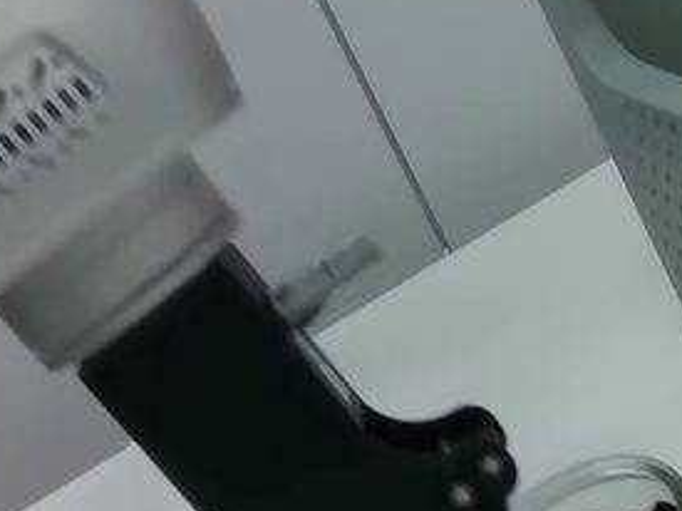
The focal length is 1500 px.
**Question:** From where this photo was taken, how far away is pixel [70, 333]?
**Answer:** Roughly 12.2 inches from the viewpoint.

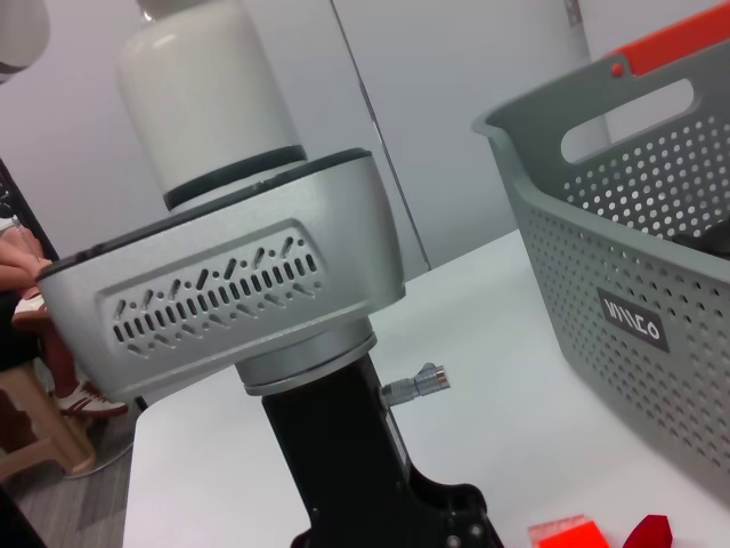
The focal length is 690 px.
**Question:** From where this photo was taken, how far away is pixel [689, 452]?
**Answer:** Roughly 14.2 inches from the viewpoint.

